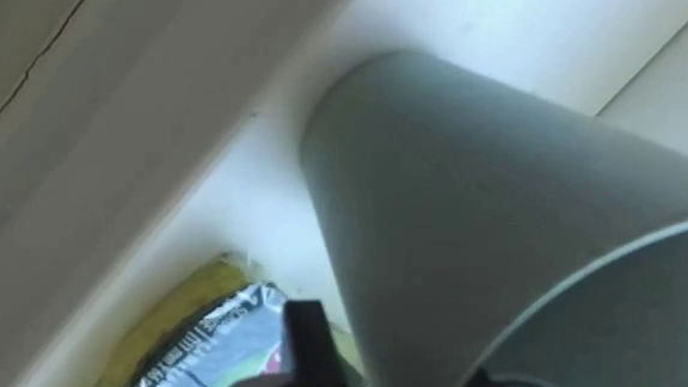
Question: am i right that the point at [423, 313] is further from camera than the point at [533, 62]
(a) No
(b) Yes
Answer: (a) No

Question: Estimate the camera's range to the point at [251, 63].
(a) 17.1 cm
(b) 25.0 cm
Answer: (b) 25.0 cm

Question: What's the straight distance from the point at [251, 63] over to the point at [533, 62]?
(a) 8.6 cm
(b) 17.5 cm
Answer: (a) 8.6 cm

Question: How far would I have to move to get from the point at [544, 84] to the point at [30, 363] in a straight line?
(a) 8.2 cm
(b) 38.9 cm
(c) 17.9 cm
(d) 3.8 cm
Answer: (c) 17.9 cm

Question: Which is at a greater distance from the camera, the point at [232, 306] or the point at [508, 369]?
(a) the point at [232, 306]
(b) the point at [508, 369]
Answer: (a) the point at [232, 306]

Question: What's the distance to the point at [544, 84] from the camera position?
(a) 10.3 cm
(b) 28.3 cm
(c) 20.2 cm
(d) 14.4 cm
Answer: (b) 28.3 cm

